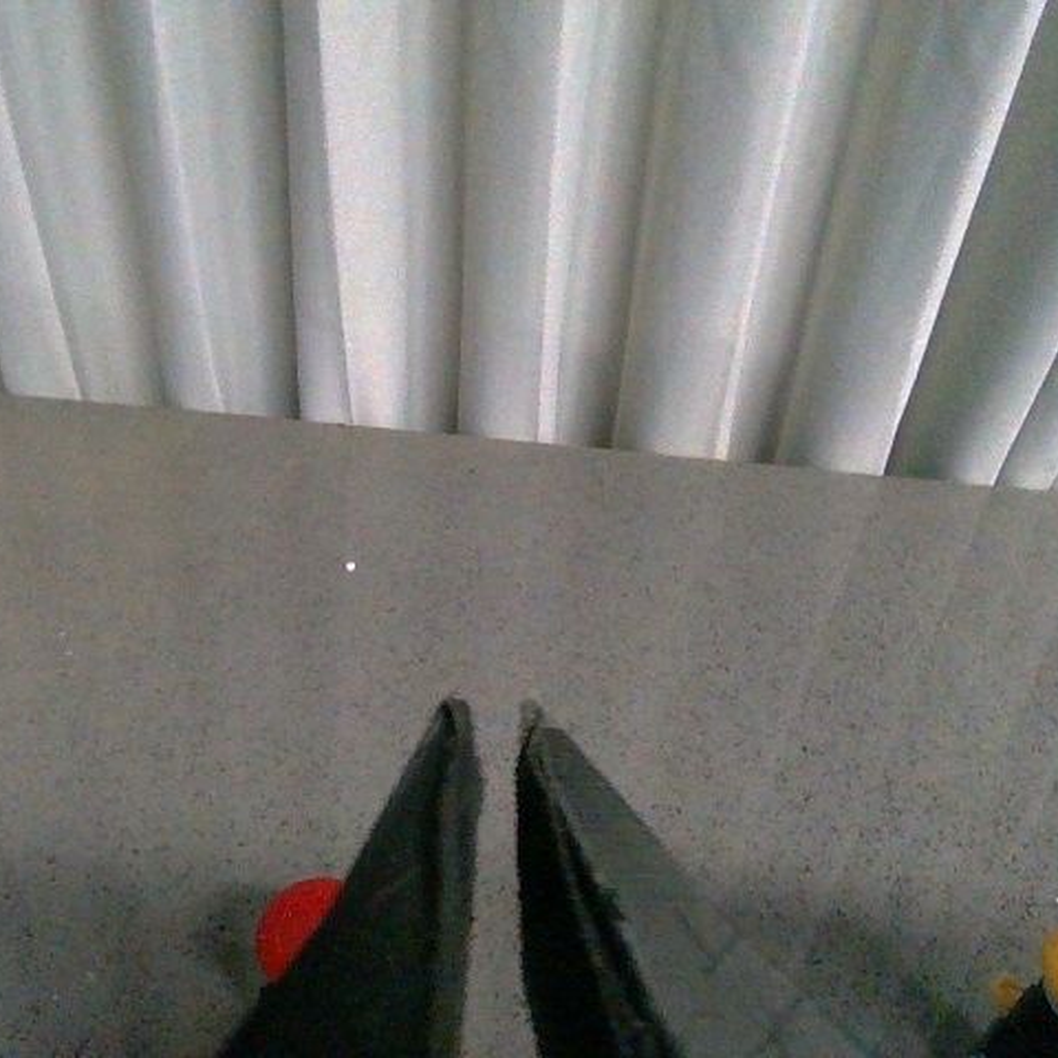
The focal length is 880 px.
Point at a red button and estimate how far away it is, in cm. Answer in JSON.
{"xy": [292, 915], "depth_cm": 26.6}
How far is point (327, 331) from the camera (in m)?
0.684
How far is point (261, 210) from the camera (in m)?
0.659
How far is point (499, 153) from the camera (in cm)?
59.6
